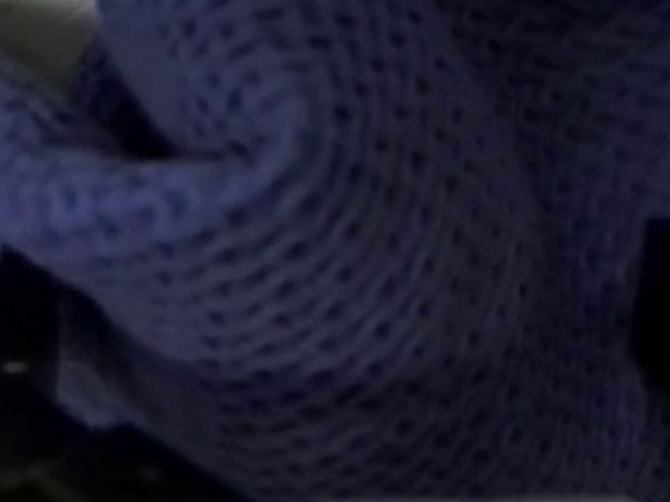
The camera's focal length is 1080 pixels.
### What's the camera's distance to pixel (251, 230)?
The camera is separated from pixel (251, 230) by 12 centimeters.

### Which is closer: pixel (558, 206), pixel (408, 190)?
In this photo, of pixel (558, 206) and pixel (408, 190), the one closer to the camera is pixel (408, 190).

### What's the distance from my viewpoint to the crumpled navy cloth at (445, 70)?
The range from the camera to the crumpled navy cloth at (445, 70) is 13 centimeters.

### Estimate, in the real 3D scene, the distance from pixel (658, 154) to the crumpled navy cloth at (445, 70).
The Euclidean distance from pixel (658, 154) to the crumpled navy cloth at (445, 70) measures 4 centimeters.

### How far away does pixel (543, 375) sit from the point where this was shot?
Measured from the camera, pixel (543, 375) is 15 centimeters away.

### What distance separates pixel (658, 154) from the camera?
From where the picture was taken, pixel (658, 154) is about 16 centimeters away.

